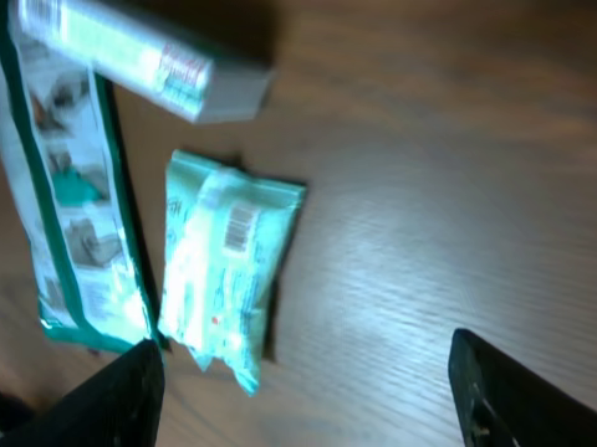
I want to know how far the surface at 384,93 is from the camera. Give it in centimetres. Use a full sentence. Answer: The camera is separated from the surface at 384,93 by 18.2 centimetres.
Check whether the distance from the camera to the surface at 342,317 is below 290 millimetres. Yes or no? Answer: Yes.
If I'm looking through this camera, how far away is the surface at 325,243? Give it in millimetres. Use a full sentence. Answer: The distance between the lens and the surface at 325,243 is 219 millimetres.
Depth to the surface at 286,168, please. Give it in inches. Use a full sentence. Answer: The surface at 286,168 appears at a camera distance of 8.5 inches.
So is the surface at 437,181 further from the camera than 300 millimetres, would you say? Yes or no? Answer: No.
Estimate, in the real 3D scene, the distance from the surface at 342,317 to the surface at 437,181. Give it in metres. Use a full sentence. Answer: The distance of the surface at 342,317 from the surface at 437,181 is about 0.093 metres.
